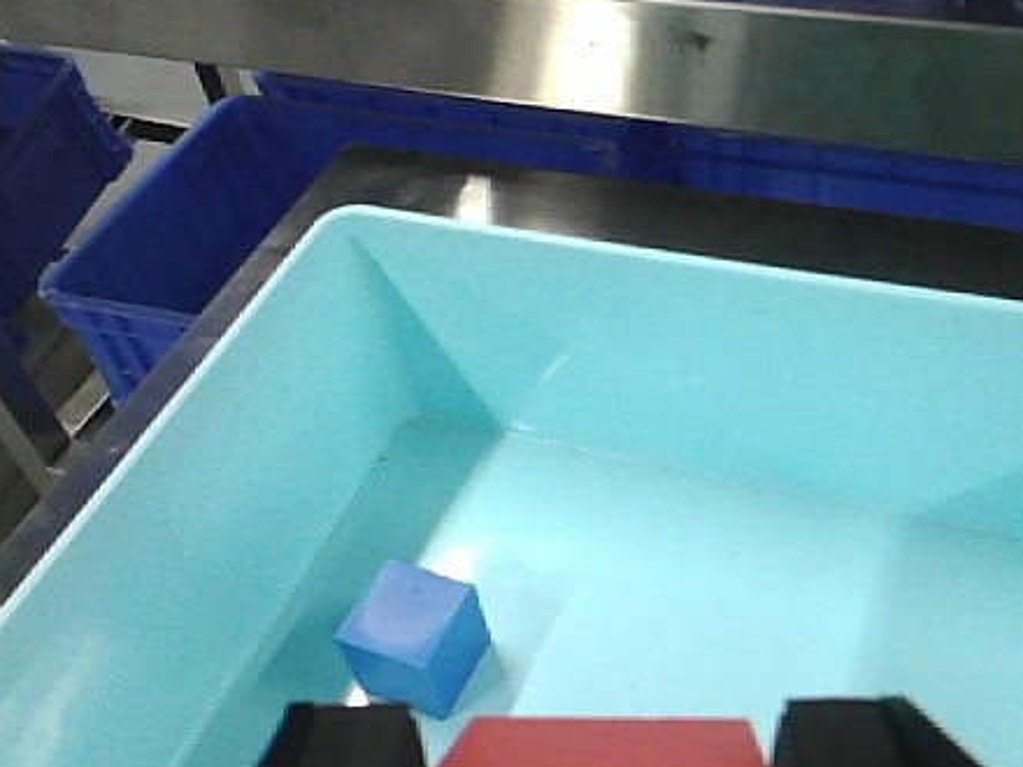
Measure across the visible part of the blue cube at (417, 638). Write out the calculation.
Actual span ≈ 4.6 cm
Opposite edges: (357, 604), (474, 670)
Apparent span = √((474 - 357)² + (670 - 604)²) = 134 px
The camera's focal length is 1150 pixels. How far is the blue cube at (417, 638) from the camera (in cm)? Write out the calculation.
Depth = focal length × actual span / apparent span = 1150 × 4.6 / 134 = 39.5 cm
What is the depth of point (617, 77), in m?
0.508
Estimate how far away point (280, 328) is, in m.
0.388
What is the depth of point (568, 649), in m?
0.396
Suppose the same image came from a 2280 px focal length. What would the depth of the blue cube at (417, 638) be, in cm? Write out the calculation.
Depth = focal length × actual span / apparent span = 2280 × 4.6 / 134 = 78.3 cm
